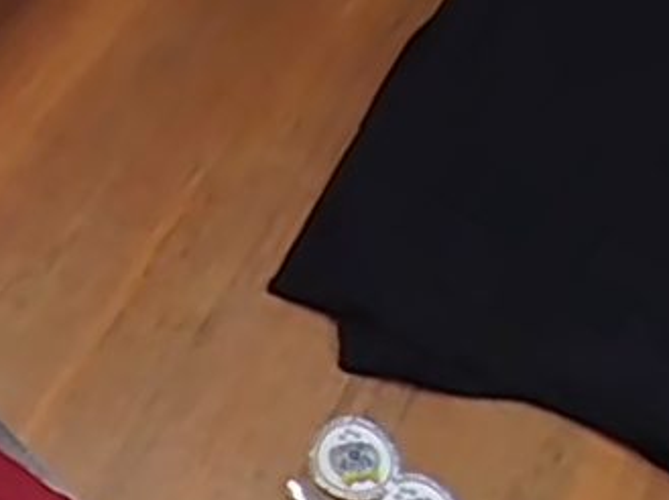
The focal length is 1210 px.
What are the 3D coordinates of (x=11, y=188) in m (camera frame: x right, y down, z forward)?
(-0.255, -0.049, 0.940)

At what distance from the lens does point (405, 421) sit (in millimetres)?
856

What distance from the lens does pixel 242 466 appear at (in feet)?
2.719

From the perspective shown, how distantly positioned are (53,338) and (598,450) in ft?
1.273

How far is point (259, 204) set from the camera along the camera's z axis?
3.138ft

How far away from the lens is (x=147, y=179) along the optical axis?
0.956 metres

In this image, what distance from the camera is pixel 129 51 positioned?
1.018m

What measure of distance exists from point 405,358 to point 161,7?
0.381m

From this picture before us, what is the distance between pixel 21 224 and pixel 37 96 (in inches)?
5.02

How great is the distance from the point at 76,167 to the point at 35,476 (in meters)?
0.271

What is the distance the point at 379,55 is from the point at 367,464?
1.302 ft

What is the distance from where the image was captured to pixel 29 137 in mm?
971

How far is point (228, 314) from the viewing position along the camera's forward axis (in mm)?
888

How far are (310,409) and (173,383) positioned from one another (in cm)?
9.8

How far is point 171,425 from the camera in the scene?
2.722 feet

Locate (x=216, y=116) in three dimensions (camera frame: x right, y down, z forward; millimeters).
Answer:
(-97, -109, 991)

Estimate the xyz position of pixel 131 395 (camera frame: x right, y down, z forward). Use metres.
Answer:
(-0.142, 0.101, 0.833)

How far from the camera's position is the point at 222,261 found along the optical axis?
3.019 ft
